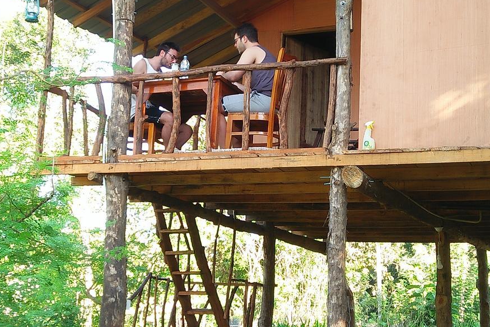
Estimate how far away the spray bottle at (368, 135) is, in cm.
576.6
